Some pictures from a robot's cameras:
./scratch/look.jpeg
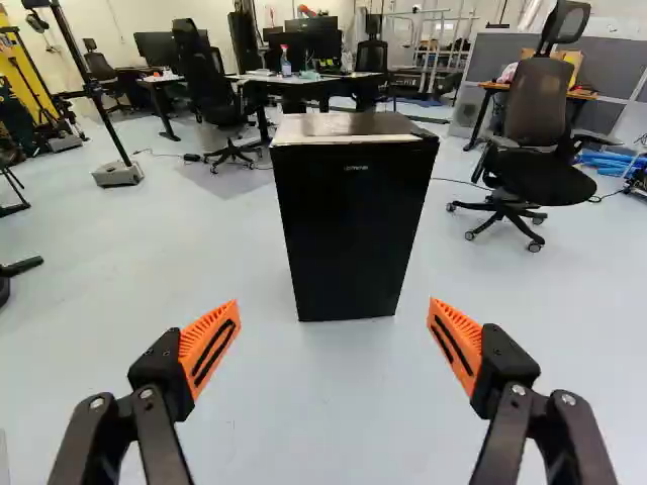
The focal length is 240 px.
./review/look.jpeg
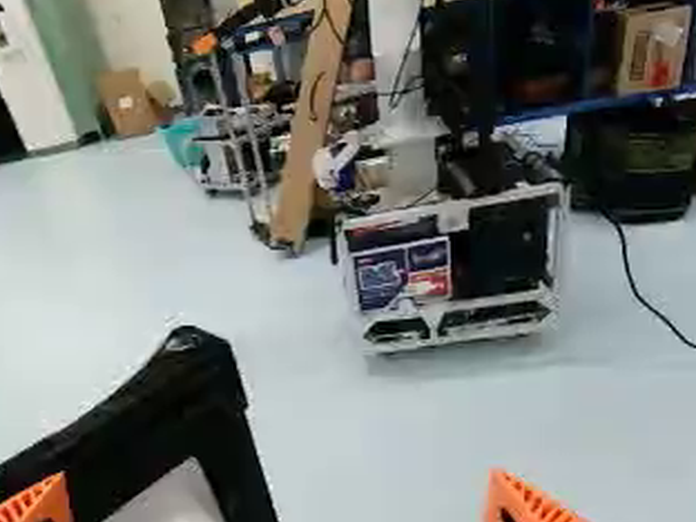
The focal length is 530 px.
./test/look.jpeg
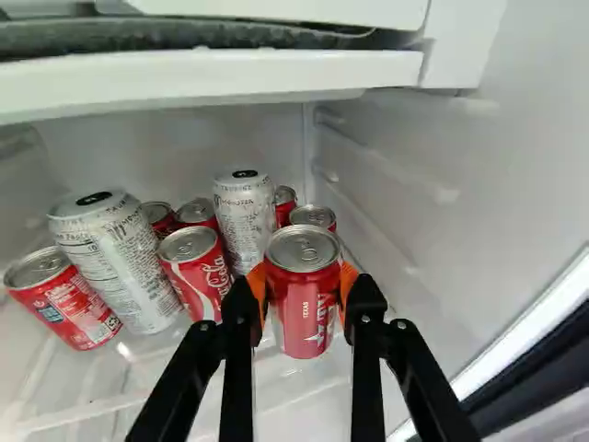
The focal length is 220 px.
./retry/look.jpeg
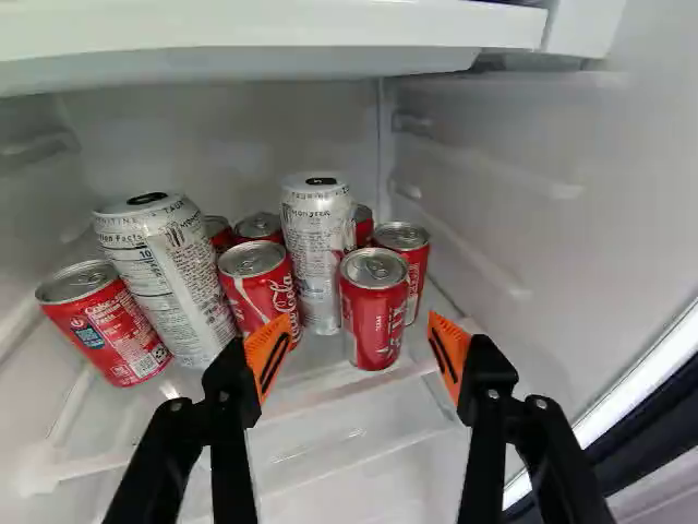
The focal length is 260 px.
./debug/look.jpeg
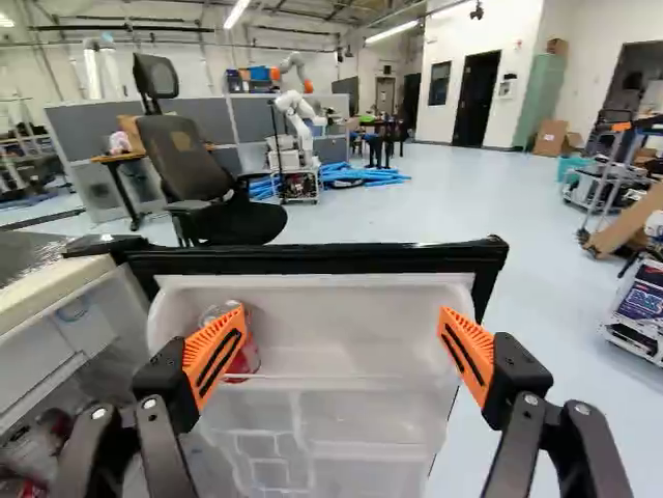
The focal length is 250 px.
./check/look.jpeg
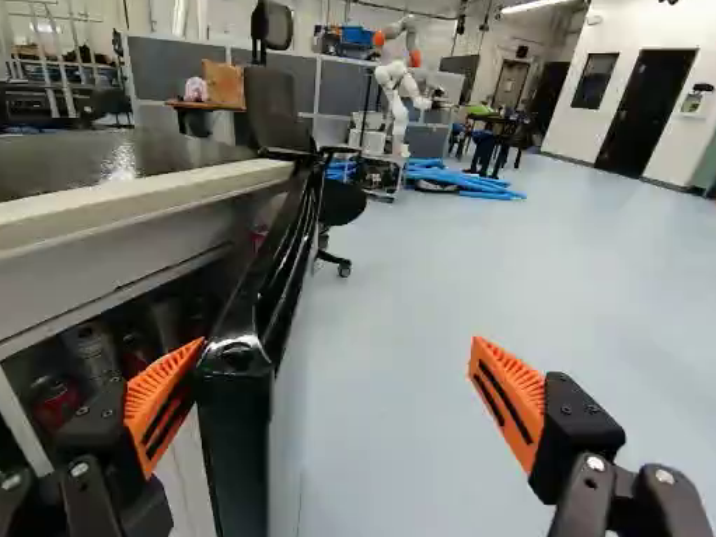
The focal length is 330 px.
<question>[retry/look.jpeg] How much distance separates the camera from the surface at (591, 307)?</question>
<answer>From the lens, the surface at (591, 307) is about 17.1 centimeters away.</answer>
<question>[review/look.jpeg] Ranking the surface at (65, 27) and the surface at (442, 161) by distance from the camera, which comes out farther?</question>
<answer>Out of the surface at (65, 27) and the surface at (442, 161), the one further from the camera is the surface at (65, 27).</answer>
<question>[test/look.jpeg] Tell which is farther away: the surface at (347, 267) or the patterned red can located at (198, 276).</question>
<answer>Between the surface at (347, 267) and the patterned red can located at (198, 276), the more distant from the lens is the patterned red can located at (198, 276).</answer>
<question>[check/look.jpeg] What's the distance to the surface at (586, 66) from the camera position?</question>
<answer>The depth at the surface at (586, 66) is 675.5 centimeters.</answer>
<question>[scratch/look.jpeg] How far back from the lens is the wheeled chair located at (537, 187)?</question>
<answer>The camera is separated from the wheeled chair located at (537, 187) by 126.2 centimeters.</answer>
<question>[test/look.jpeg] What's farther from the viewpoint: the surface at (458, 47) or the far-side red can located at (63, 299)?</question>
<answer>As for the surface at (458, 47) and the far-side red can located at (63, 299), the farther away is the far-side red can located at (63, 299).</answer>
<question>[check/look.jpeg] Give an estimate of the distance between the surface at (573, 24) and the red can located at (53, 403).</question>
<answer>The estimated distance from the red can located at (53, 403) to the surface at (573, 24) is 983.7 centimeters.</answer>
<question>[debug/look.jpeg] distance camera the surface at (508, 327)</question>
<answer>The distance from the camera to the surface at (508, 327) is 123.4 centimeters.</answer>
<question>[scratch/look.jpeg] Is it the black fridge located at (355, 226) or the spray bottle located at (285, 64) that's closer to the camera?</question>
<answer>Looking at the black fridge located at (355, 226) and the spray bottle located at (285, 64), the camera sits closer to the black fridge.</answer>
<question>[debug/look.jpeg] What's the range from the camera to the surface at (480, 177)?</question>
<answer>The distance from the camera to the surface at (480, 177) is 382.4 centimeters.</answer>
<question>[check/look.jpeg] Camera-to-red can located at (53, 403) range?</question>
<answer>From where the picture was taken, the red can located at (53, 403) is about 43.1 centimeters away.</answer>
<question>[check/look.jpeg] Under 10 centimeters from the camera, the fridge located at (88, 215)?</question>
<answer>Nope</answer>
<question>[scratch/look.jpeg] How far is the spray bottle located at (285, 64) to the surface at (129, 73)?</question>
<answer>The distance from the spray bottle located at (285, 64) to the surface at (129, 73) is 496.1 centimeters.</answer>
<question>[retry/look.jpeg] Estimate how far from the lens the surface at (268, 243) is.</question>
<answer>By my estimate, the surface at (268, 243) is 23.6 centimeters from the camera.</answer>
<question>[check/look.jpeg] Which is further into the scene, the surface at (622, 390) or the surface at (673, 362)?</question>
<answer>In terms of distance to the camera, between the surface at (622, 390) and the surface at (673, 362) the larger belongs to the surface at (673, 362).</answer>
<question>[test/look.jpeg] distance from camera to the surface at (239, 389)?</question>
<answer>The surface at (239, 389) sits 9.1 centimeters from the camera.</answer>
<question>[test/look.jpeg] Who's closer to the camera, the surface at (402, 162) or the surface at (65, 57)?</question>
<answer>The surface at (402, 162) and the surface at (65, 57) differ in depth, and the closer of them is the surface at (65, 57).</answer>
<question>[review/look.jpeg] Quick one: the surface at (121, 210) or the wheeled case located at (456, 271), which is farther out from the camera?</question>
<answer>Of the wheeled case located at (456, 271) and the surface at (121, 210), the more remote from the camera is the surface at (121, 210).</answer>
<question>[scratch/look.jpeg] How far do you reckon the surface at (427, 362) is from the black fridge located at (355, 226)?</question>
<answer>The vector from the surface at (427, 362) to the black fridge located at (355, 226) has a length of 62.9 centimeters.</answer>
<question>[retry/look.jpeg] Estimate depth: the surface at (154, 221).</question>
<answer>By my estimate, the surface at (154, 221) is 16.9 centimeters from the camera.</answer>
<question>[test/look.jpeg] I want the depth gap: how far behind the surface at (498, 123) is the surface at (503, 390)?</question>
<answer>Relative to the camera, the surface at (503, 390) is deeper than the surface at (498, 123) by 3.6 centimeters.</answer>
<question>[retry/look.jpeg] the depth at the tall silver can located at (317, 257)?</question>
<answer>The image puts the tall silver can located at (317, 257) at a depth of 22.5 centimeters.</answer>
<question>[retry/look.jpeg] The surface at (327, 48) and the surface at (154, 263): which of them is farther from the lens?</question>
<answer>When the surface at (327, 48) and the surface at (154, 263) are compared by camera distance, the farther is the surface at (154, 263).</answer>
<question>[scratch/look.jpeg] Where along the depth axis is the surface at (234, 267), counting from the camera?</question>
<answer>The surface at (234, 267) appears at a camera distance of 141.1 centimeters.</answer>
